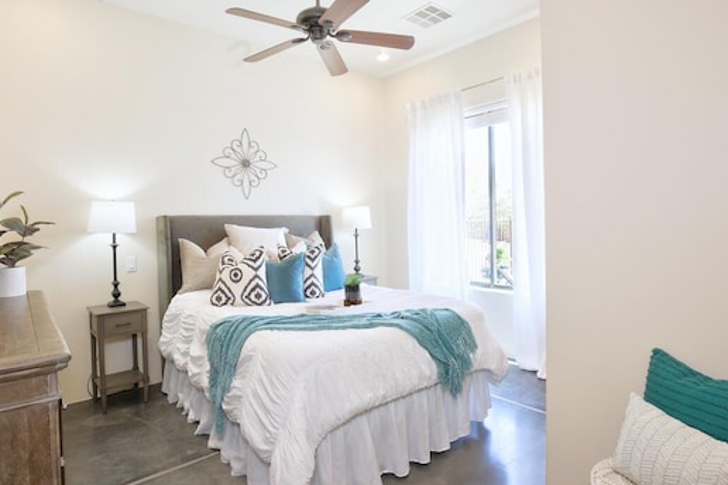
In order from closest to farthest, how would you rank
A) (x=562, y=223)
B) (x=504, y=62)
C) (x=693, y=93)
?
(x=693, y=93) < (x=562, y=223) < (x=504, y=62)

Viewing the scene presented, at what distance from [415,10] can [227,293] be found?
2.77m

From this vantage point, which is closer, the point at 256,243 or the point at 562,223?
the point at 562,223

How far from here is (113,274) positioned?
3.45 metres

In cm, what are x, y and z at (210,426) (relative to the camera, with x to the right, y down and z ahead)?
(-97, 116, 283)

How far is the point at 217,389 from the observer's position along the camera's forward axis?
243cm

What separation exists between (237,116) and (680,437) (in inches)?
152

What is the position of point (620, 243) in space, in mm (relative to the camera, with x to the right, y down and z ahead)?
(1010, 0, 1833)

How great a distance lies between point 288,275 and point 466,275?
1996mm

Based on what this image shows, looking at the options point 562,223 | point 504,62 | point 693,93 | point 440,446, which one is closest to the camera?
point 693,93

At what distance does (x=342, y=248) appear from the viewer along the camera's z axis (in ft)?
16.7

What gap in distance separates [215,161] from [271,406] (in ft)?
8.50

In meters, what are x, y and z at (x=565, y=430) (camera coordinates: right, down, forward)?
(0.88, 0.82, 2.05)

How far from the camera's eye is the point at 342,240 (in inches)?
199

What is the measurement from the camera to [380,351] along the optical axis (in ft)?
7.56

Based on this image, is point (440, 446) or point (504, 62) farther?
point (504, 62)

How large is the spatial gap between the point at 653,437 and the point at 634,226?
759 millimetres

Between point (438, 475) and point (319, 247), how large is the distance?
199 cm

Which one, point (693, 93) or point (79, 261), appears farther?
point (79, 261)

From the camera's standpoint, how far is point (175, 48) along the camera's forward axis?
147 inches

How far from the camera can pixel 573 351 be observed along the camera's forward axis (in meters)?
2.00

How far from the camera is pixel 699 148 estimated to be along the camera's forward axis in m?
1.62

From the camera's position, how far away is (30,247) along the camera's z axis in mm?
2042
